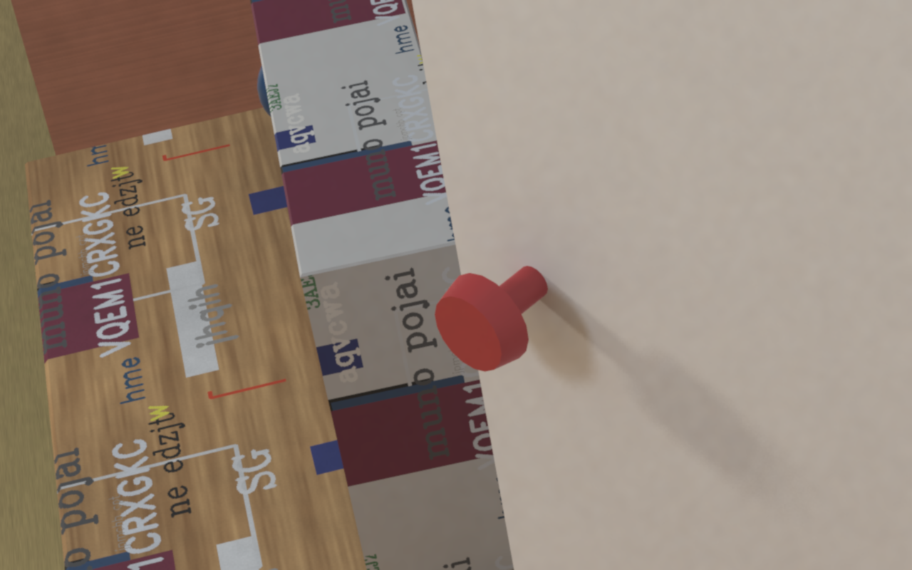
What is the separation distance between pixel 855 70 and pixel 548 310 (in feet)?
0.505

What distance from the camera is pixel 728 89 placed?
0.572 metres

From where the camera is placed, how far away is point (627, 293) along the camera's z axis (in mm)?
641

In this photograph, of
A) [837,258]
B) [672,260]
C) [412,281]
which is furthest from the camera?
[412,281]

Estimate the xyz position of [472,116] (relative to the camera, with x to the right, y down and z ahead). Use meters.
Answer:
(0.004, -0.045, 0.646)

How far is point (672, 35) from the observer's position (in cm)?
57.5

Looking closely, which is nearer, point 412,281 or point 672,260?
point 672,260

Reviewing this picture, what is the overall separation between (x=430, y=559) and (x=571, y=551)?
160 millimetres

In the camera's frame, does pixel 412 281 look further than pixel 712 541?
Yes

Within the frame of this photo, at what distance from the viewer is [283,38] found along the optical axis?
36.76 inches

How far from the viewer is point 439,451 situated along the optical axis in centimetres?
85.2

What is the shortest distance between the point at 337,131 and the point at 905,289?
1.128 feet

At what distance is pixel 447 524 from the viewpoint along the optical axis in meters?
0.871

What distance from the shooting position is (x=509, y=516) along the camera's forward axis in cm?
74.0

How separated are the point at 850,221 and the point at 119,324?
545 millimetres

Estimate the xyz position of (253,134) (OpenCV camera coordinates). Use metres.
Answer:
(-0.099, -0.073, 1.170)

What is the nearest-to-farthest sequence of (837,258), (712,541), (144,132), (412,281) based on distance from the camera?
(837,258) → (712,541) → (412,281) → (144,132)

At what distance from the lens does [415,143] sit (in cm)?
85.7

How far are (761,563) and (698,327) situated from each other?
78mm

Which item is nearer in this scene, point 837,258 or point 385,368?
point 837,258

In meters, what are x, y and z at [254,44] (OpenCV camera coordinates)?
(-0.129, -0.153, 1.529)

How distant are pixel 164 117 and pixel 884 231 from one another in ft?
3.375

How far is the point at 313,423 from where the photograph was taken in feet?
3.208
